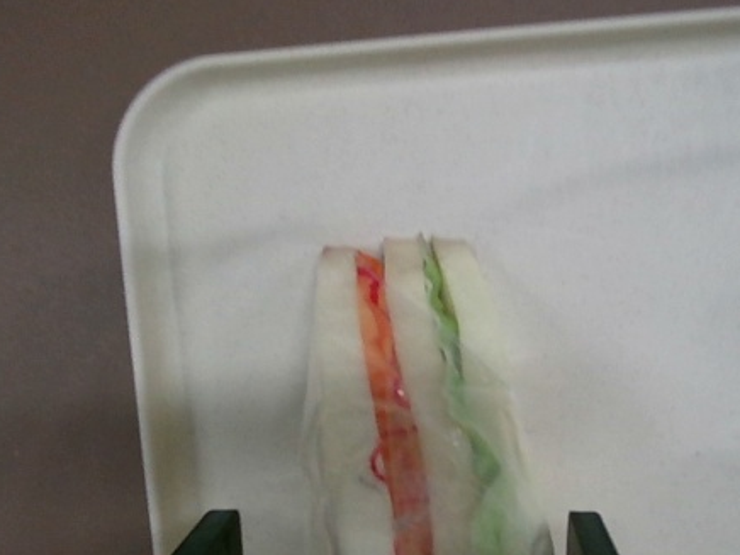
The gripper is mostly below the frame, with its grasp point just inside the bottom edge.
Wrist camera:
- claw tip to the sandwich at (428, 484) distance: 0.02 meters
